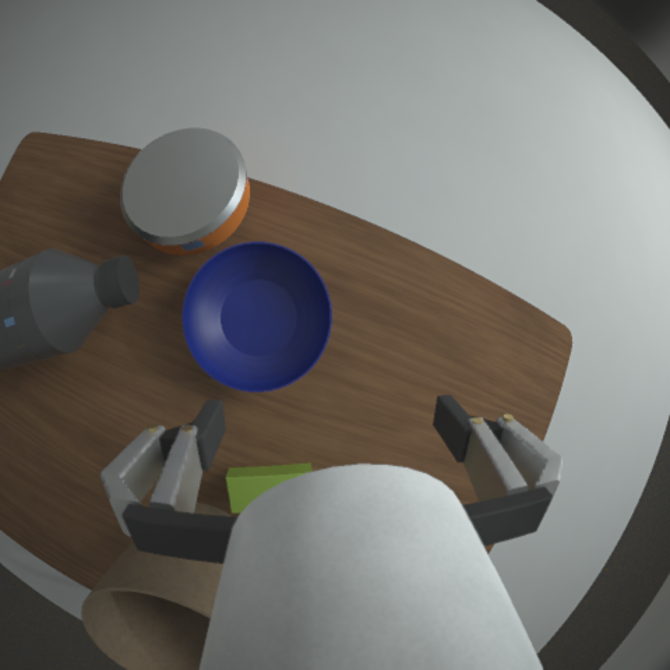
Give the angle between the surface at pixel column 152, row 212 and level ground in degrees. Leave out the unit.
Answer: 0
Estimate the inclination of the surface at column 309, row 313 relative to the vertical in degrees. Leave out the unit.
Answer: 52
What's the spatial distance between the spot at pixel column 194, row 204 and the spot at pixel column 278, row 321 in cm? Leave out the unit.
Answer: 9.1
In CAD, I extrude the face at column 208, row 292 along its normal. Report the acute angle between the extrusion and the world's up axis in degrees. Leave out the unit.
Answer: 42
